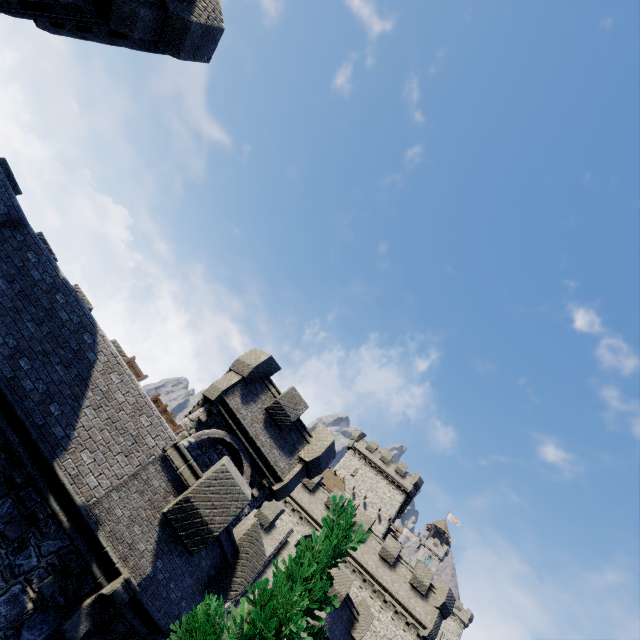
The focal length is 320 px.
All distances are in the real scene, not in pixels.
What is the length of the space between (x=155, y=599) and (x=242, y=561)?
2809 mm

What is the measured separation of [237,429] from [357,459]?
37.9 metres

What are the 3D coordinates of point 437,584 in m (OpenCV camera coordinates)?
(9.79, 22.05, 26.67)

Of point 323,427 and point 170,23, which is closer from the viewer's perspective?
point 170,23

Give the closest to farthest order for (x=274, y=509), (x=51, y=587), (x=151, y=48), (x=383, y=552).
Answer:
(x=51, y=587), (x=151, y=48), (x=274, y=509), (x=383, y=552)

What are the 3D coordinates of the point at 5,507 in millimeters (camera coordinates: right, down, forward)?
(-7363, 4390, 7492)

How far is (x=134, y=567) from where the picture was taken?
782 centimetres

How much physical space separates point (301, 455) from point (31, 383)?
10743mm

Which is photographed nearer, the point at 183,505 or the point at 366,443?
the point at 183,505

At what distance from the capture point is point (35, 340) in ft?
28.8

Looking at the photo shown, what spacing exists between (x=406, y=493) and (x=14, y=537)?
151 ft

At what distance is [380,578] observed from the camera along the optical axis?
26.4 m

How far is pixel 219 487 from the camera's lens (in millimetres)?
8867

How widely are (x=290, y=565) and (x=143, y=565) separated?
469 cm

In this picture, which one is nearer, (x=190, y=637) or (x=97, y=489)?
(x=190, y=637)

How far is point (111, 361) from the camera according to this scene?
9.47 m

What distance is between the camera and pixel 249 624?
5.37m

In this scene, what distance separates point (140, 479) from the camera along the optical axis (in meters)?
8.59

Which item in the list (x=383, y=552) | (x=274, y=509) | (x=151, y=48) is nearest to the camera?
(x=151, y=48)

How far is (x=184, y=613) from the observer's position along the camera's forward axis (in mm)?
9273

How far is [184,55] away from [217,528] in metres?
14.3

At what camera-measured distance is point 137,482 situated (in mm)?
8531

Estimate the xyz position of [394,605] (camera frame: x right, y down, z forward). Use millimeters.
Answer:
(5893, 22583, 25312)
